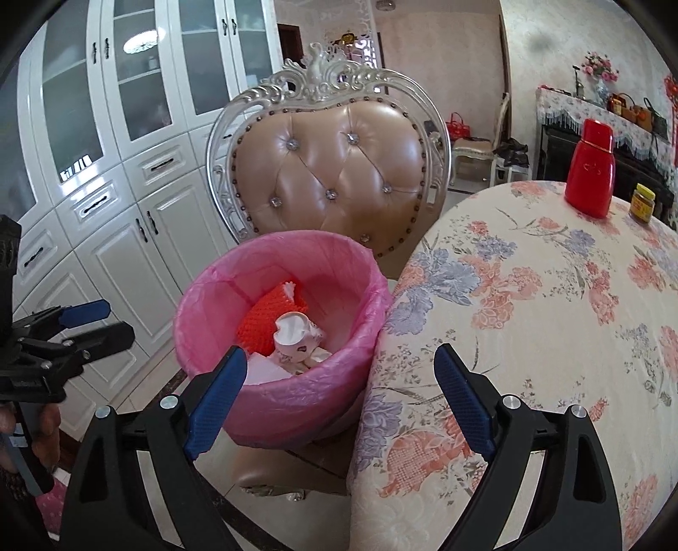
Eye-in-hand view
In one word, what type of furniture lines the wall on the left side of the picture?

Cabinets

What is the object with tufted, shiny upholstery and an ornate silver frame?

It is a chair with a decorative, button-tufted back.

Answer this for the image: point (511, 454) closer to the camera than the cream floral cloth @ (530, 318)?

yes

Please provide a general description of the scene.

The photograph shows a domestic interior in which dark gripper jaws with blue pads extend into the foreground. Several furnishings and household items are arranged around the room, which has a pale tiled floor and light patterned walls. A further area of the home is visible through an opening in the background.

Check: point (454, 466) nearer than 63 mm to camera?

no

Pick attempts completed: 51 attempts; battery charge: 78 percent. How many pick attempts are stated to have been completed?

A total of 51 pick attempts have been completed.

